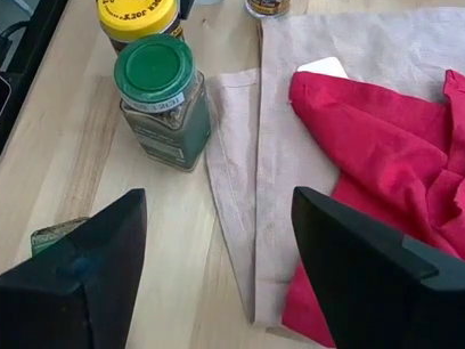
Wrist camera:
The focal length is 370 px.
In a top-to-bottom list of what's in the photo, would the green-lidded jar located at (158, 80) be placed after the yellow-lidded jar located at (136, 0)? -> yes
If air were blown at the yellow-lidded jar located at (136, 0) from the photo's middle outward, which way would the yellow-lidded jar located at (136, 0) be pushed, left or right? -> left
